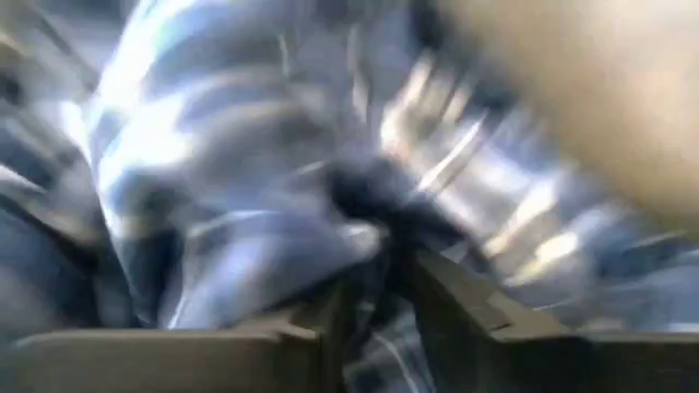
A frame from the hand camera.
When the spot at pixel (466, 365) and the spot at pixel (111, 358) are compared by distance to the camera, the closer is the spot at pixel (111, 358).
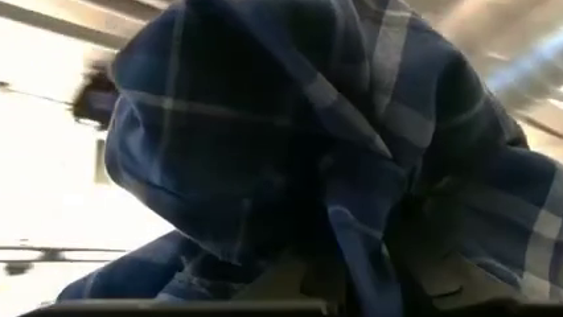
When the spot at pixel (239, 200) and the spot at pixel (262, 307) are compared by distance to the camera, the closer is the spot at pixel (262, 307).
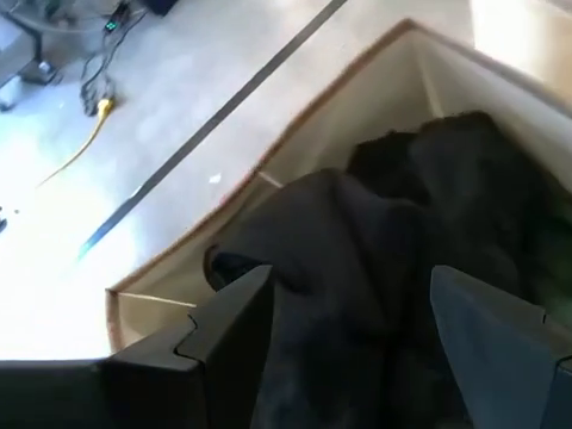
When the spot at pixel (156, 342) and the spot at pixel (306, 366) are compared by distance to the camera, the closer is the spot at pixel (156, 342).
